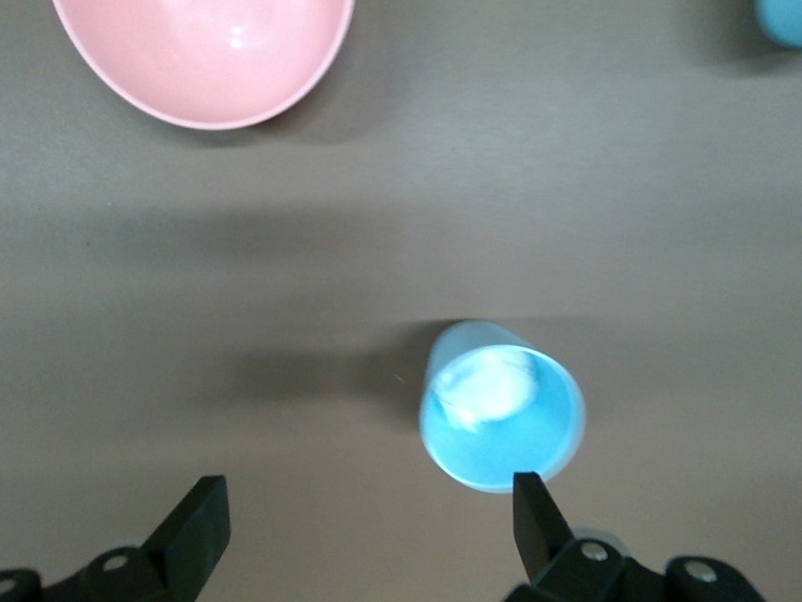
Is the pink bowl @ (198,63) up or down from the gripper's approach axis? The gripper should go up.
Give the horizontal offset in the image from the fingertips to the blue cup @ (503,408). 2.8 in to the right.
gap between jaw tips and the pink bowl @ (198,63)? 8.8 in, roughly.
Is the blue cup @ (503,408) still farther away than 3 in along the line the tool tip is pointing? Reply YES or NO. YES
